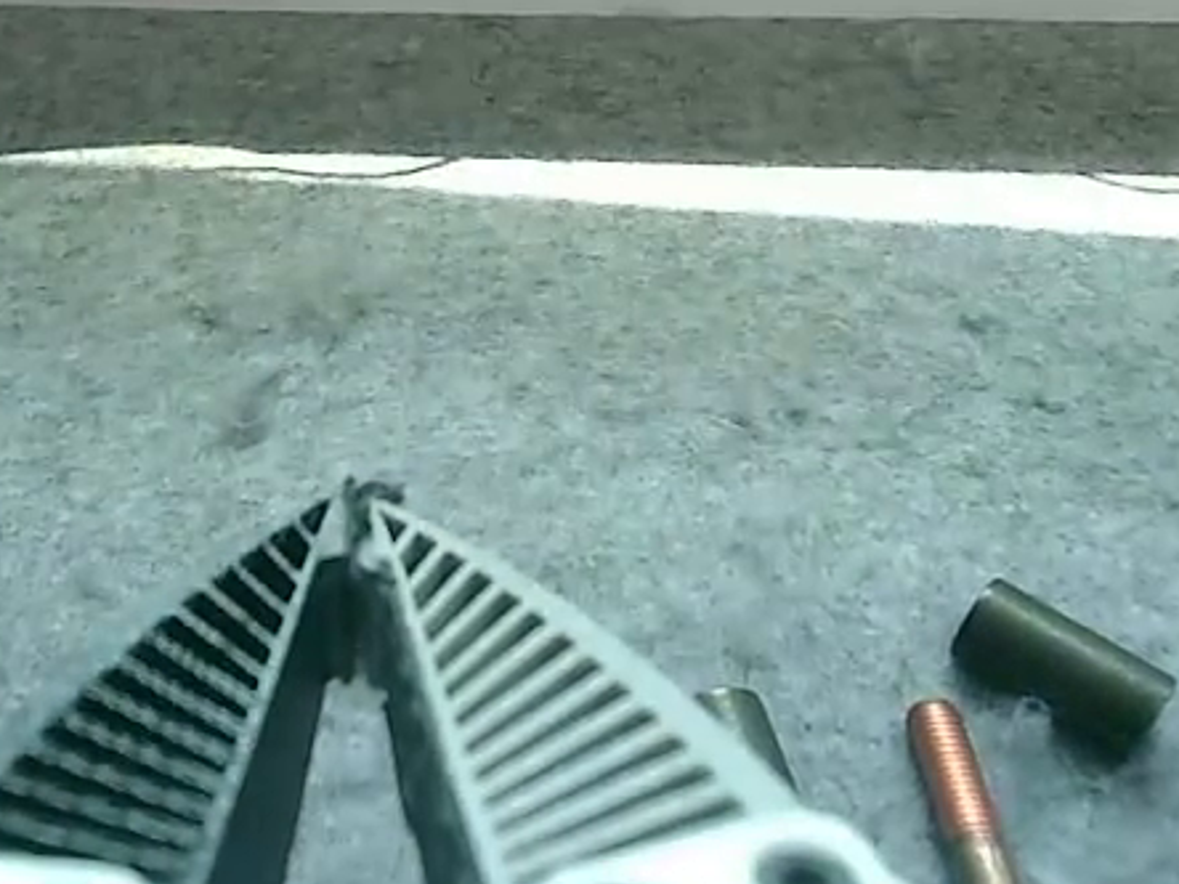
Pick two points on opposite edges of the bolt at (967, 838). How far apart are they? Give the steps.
Real size ≈ 1.0 cm
Opposite edges: (938, 848), (999, 828)
Size in the image = √((999 − 938)² + (848 − 828)²) = 64 px
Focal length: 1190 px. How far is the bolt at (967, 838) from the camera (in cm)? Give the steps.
Distance from the camera = focal length × real size ÷ size in the image = 1190 × 1.0 ÷ 64 = 18.6 cm
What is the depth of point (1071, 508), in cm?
26.5
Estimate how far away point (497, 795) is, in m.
0.087
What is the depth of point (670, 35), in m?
0.439
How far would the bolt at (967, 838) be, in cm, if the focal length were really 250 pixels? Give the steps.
Distance from the camera = focal length × real size ÷ size in the image = 250 × 1.0 ÷ 64 = 3.9 cm
